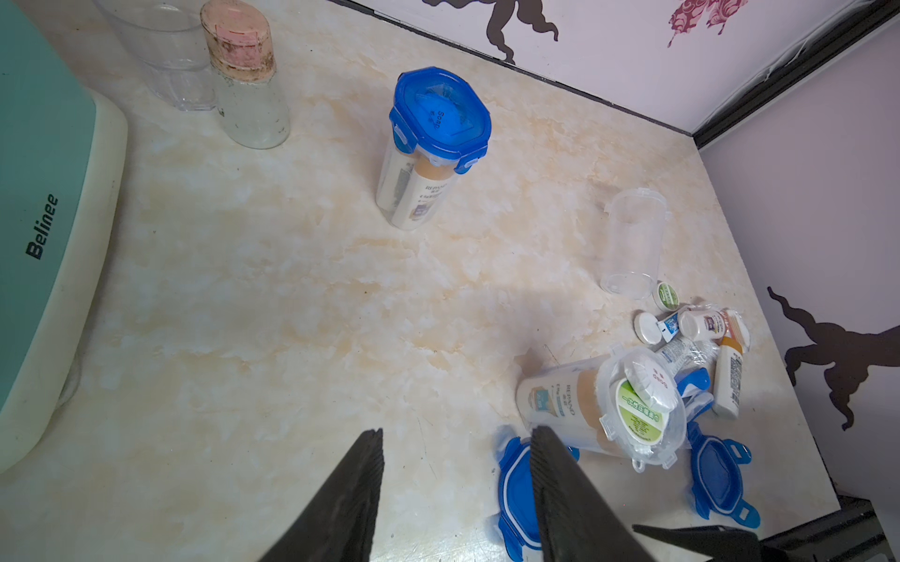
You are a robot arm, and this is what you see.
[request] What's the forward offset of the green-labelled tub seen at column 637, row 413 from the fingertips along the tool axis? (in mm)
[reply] 102 millimeters.
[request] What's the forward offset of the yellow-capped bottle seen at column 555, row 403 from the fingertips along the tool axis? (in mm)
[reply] 145 millimeters.
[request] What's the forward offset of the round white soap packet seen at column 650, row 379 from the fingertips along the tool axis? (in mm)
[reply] 117 millimeters.
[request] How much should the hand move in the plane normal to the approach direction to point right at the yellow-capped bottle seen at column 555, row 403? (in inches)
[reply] Right by 3.7 inches, down by 5.8 inches.
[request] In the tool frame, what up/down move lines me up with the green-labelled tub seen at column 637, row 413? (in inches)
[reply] Down by 4.2 inches.
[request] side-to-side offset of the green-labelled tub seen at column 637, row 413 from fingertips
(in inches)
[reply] Right by 5.4 inches.
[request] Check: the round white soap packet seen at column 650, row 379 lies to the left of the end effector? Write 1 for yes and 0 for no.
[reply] 0
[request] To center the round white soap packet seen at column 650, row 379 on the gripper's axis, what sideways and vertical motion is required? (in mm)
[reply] Right by 150 millimeters, down by 91 millimeters.
